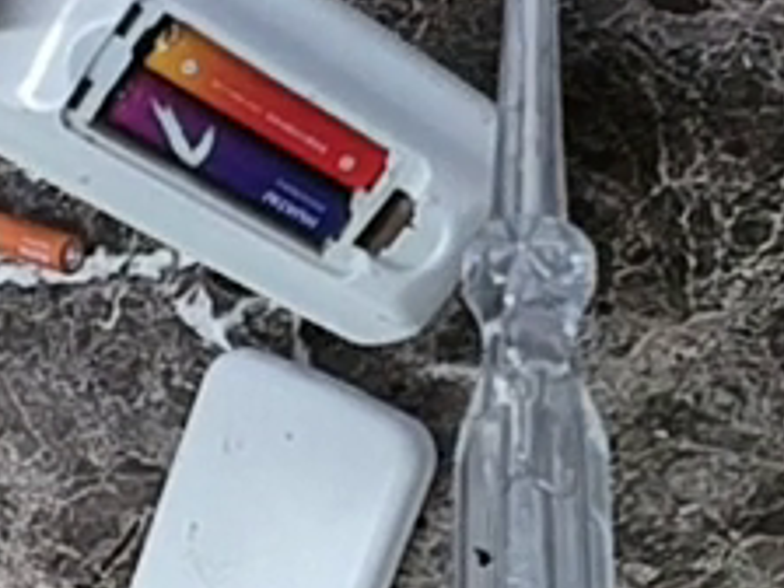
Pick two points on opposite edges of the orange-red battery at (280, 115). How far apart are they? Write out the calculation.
Actual span: about 4.1 cm
Edge pixels: (159, 43), (381, 176)
Span in pixels = sqrt((381 - 159)^2 + (176 - 43)^2) = 259 px
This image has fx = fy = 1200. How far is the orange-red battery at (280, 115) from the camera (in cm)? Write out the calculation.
Depth = focal length * actual span / span in pixels = 1200 * 4.1 / 259 = 19.0 cm
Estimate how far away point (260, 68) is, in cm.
17.6
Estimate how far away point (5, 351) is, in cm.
28.9
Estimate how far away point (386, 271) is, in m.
0.199
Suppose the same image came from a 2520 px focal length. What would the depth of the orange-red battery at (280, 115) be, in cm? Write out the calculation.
Depth = focal length * actual span / span in pixels = 2520 * 4.1 / 259 = 39.9 cm
